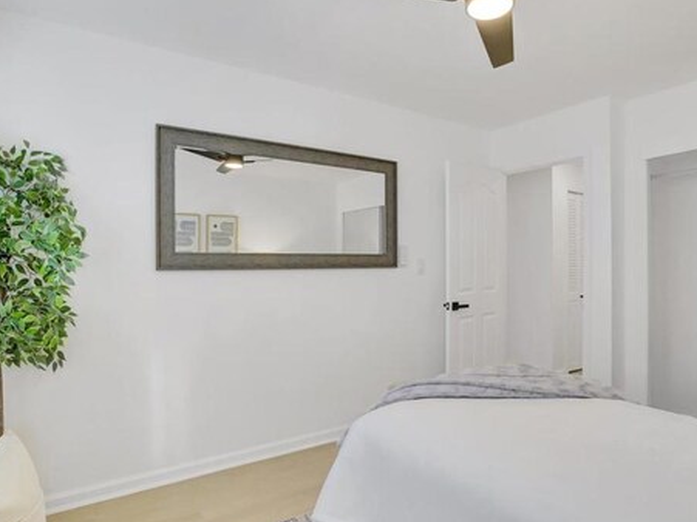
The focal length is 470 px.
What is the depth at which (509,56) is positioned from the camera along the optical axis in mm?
2077

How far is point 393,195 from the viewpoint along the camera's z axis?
3.65 metres

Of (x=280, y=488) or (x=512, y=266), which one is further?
(x=512, y=266)

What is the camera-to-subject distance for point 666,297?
364 cm

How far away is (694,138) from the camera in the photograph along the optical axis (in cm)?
315

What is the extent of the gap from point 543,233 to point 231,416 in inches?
144

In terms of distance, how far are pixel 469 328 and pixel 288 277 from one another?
161cm

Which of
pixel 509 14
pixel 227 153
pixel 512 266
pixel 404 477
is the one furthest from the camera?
pixel 512 266

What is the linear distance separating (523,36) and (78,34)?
7.78ft

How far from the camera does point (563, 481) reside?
1.20 meters

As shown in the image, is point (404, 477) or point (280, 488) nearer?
point (404, 477)

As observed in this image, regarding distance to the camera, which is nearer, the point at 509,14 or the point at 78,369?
the point at 509,14

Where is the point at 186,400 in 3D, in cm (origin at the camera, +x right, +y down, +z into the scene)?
(-96, 84, 281)

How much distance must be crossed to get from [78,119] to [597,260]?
139 inches

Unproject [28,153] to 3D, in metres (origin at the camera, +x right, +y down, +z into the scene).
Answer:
(-1.56, -0.52, 2.37)

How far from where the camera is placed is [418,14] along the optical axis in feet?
7.67

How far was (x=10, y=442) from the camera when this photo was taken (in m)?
1.95

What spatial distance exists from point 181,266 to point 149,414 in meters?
0.87

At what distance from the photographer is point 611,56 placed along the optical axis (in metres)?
2.80

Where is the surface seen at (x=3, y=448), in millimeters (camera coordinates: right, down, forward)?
(-1366, 749, 1889)

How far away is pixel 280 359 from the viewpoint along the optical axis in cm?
315

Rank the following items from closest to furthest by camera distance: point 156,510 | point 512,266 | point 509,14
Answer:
point 509,14 → point 156,510 → point 512,266

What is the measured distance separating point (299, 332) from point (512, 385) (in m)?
1.63
